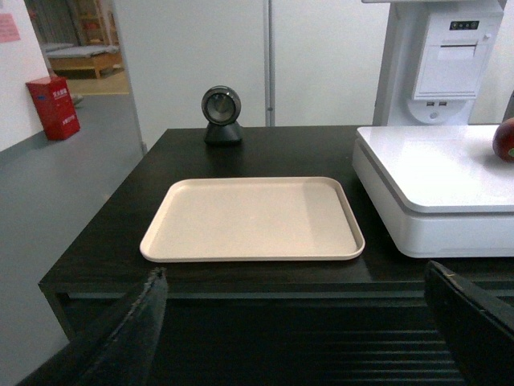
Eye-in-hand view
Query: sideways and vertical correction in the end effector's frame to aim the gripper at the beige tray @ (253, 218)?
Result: 1.0 in left; 8.4 in down
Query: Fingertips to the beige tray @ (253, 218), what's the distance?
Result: 16.0 in
